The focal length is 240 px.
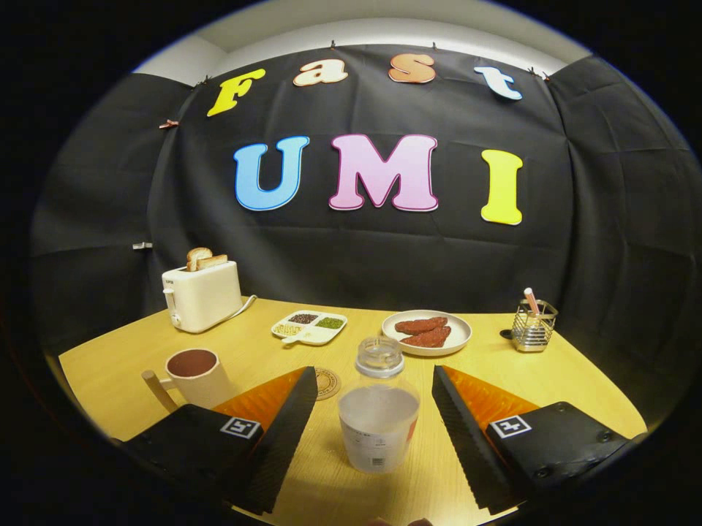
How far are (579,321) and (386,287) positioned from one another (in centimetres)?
71.6

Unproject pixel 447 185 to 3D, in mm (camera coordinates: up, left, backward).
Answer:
(282, -290, -665)

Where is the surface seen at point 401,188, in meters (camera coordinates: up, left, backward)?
(0.263, -0.148, -0.693)

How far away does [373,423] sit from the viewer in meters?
0.12

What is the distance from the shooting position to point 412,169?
678mm

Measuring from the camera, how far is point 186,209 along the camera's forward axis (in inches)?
33.35

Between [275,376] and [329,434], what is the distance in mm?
157

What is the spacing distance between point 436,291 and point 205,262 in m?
0.67

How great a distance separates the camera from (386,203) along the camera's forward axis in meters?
0.71

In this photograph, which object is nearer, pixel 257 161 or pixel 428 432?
pixel 428 432

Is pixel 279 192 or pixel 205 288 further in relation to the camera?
pixel 279 192

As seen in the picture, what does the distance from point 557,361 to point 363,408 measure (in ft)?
1.35

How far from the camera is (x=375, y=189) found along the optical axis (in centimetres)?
70.8

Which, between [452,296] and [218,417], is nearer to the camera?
[218,417]

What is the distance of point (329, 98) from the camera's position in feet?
2.26

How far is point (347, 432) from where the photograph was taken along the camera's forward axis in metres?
0.13

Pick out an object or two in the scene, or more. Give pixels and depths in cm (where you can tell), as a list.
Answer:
- divided tray (310, 326): 51.6 cm
- white toaster (201, 295): 48.2 cm
- cream cup (197, 376)
- wooden table (564, 380): 22.2 cm
- wire holder (534, 326)
- round coaster (327, 383): 30.4 cm

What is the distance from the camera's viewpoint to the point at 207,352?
24.3cm
